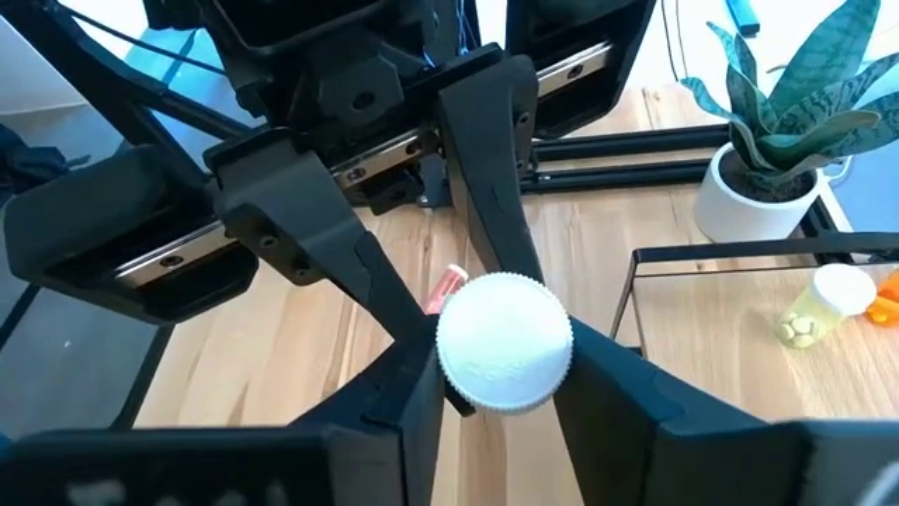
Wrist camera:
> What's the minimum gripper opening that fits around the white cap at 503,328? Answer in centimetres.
The width of the white cap at 503,328 is 2.6 cm.
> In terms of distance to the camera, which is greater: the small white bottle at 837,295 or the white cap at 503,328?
Of the small white bottle at 837,295 and the white cap at 503,328, the one sitting further away is the small white bottle.
